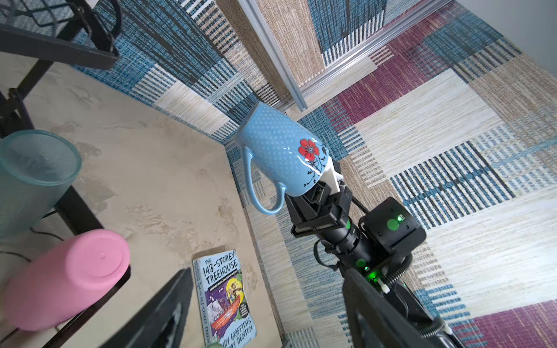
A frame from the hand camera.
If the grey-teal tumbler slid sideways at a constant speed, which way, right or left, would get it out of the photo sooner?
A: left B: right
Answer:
A
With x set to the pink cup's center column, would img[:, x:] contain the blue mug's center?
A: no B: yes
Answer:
B
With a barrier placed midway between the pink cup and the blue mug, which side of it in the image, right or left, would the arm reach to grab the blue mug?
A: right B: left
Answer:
A
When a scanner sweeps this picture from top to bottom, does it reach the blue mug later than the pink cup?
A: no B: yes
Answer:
A
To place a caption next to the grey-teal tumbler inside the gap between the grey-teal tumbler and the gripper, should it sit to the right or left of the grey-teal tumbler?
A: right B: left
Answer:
A
